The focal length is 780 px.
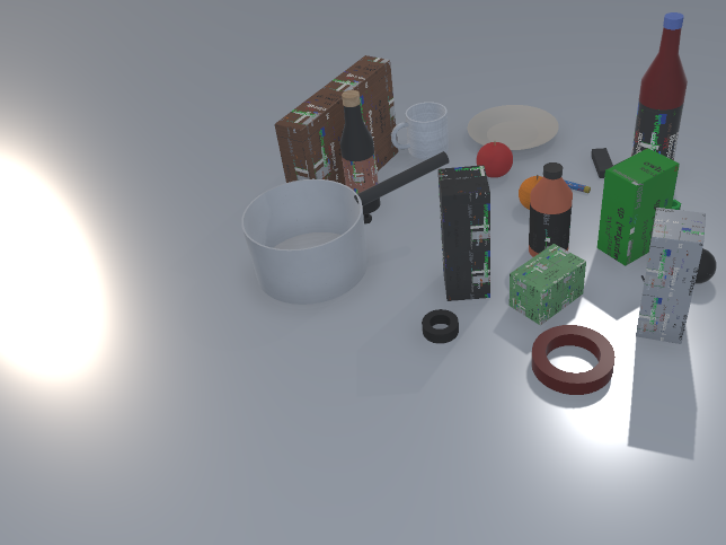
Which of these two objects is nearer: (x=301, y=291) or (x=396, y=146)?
(x=301, y=291)

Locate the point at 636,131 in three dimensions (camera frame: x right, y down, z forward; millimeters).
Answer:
(496, -256, 1402)

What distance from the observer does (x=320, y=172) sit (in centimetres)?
139.0

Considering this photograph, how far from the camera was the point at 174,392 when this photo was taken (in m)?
1.16

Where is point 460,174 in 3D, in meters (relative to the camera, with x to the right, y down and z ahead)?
(0.145, -0.146, 1.152)

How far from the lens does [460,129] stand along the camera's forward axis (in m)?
1.66

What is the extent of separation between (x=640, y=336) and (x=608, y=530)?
0.33 m

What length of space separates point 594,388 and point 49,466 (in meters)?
0.76

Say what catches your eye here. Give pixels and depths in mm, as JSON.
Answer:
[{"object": "plate", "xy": [513, 126], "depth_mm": 1631}, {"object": "box", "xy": [547, 283], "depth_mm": 1149}]

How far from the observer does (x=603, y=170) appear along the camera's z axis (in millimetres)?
1450

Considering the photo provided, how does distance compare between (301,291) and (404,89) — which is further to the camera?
(404,89)

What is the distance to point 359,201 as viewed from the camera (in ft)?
4.23

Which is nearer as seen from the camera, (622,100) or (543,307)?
(543,307)

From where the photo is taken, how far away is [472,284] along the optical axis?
1221 mm

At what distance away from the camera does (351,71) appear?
1.46m

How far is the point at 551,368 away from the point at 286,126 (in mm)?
597

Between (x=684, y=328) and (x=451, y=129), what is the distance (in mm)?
733

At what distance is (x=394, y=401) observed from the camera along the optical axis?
43.17 inches
